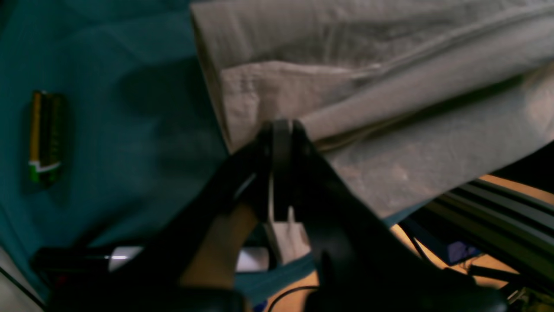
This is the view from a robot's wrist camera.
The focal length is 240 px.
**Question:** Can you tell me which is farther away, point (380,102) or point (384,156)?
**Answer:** Point (384,156)

